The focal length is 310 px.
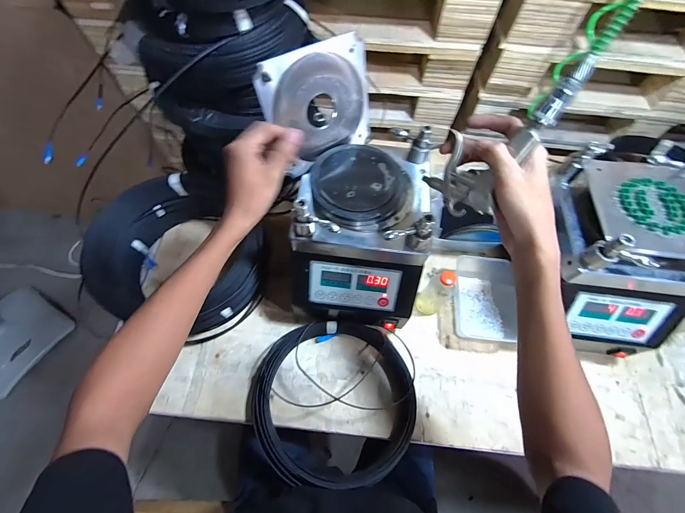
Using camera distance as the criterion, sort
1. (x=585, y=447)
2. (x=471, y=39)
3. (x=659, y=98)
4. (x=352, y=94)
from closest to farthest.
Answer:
(x=585, y=447) < (x=352, y=94) < (x=471, y=39) < (x=659, y=98)

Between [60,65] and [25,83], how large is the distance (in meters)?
0.163

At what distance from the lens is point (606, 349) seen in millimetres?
593

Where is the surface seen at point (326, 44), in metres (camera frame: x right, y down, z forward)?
(-0.023, -0.296, 0.431)

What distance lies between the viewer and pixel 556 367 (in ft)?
1.028

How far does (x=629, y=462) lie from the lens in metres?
0.561

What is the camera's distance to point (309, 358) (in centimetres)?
61.9

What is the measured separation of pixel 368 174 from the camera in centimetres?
49.2

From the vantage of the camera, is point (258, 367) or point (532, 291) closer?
point (532, 291)

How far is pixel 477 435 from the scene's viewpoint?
56.9 cm

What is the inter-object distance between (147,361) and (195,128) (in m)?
0.499

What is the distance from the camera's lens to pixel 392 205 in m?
0.483

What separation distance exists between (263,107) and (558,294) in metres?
0.424

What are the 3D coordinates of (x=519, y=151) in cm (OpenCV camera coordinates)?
(17.7, -10.6, 31.0)

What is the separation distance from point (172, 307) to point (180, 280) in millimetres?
32

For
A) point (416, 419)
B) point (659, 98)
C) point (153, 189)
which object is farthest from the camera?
point (659, 98)

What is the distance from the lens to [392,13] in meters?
0.802

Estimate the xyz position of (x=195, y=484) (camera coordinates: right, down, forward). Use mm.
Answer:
(-577, 898, 1213)

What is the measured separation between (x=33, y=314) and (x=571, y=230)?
1.960 metres

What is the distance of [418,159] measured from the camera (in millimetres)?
552

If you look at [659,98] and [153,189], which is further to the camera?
[659,98]

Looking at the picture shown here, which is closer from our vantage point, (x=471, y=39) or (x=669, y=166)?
(x=669, y=166)

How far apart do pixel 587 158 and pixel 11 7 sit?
192.6 cm
